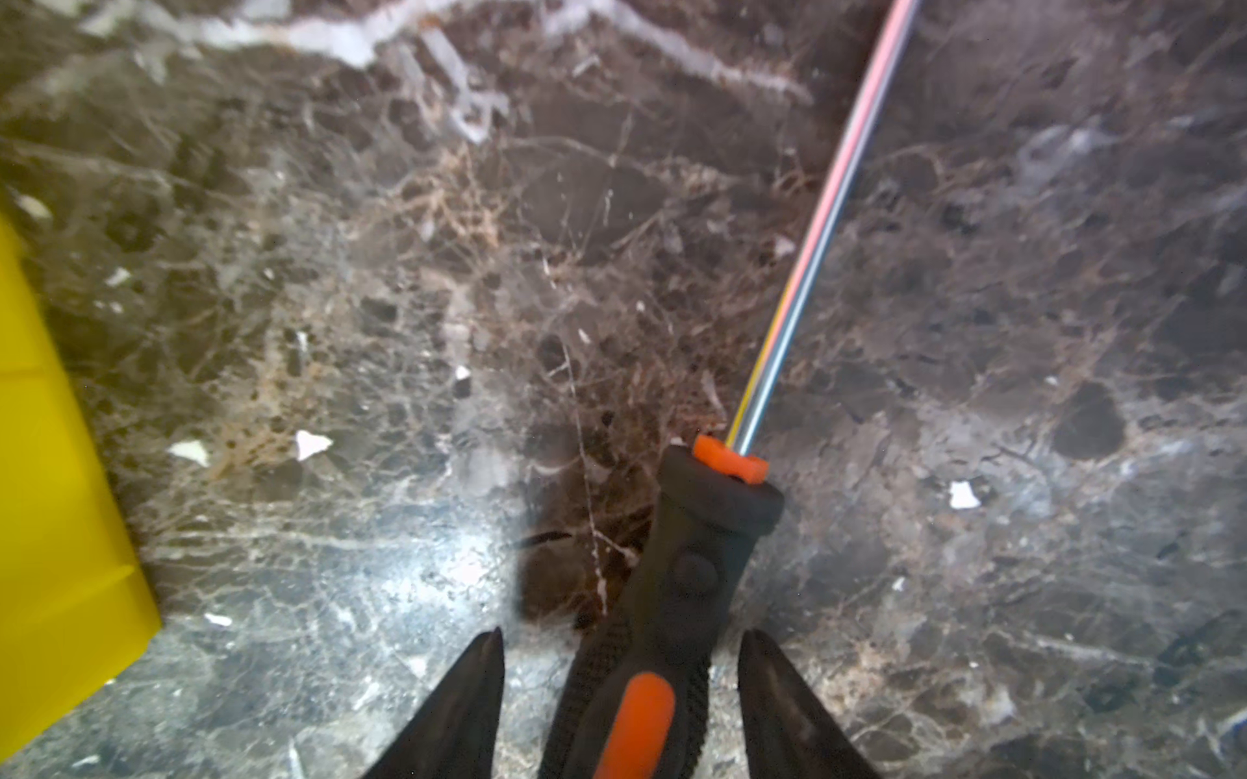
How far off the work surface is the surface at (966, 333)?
Its height is 0.0 inches.
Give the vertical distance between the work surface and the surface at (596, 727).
Its height is 1.1 inches.
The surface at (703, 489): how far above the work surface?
It's 0.8 inches up.
